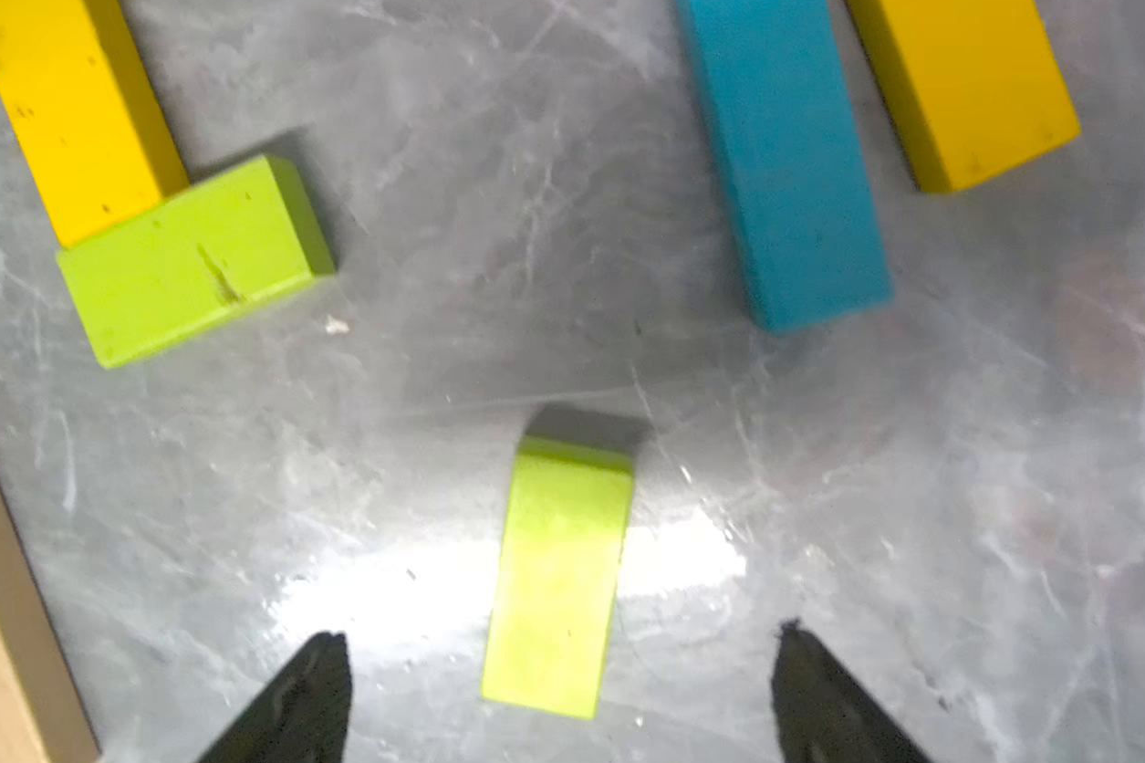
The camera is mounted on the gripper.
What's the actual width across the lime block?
Roughly 2.9cm.

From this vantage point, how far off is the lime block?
Roughly 15.1cm.

